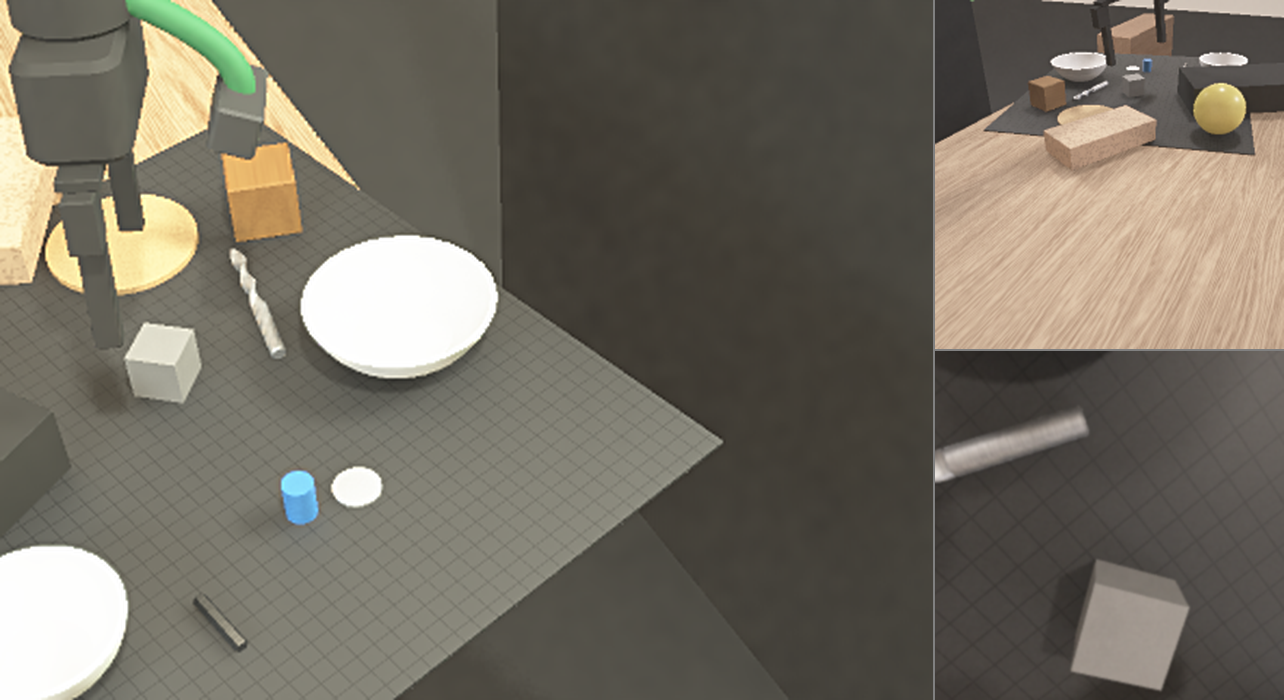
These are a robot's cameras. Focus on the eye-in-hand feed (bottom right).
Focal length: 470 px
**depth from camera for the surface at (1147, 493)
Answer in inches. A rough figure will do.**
approx. 6 inches

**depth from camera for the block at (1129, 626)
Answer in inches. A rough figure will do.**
approx. 5 inches

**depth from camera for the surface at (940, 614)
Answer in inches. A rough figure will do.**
approx. 6 inches

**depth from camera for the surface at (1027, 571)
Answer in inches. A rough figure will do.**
approx. 6 inches

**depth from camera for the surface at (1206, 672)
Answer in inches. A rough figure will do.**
approx. 7 inches

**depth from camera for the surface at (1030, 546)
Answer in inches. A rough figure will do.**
approx. 6 inches

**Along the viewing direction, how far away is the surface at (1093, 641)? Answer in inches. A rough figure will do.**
approx. 5 inches

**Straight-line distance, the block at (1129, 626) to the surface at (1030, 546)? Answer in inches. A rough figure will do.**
approx. 2 inches

